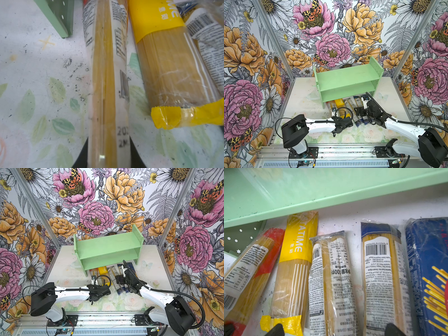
**Question:** For the Barilla box at column 447, row 272, what's the left/right correction for the gripper? (Unit: centimeters)
**Answer:** 14.0 cm right

**Question:** Teleop check — nudging the hand 10 cm forward, would it still be short of the Barilla box at column 447, row 272?
**Answer:** nope

**Question:** How far is the Barilla box at column 447, row 272 displaced vertically from the end effector's aim, in the end effector frame? (Unit: centimeters)
**Answer:** 1.9 cm up

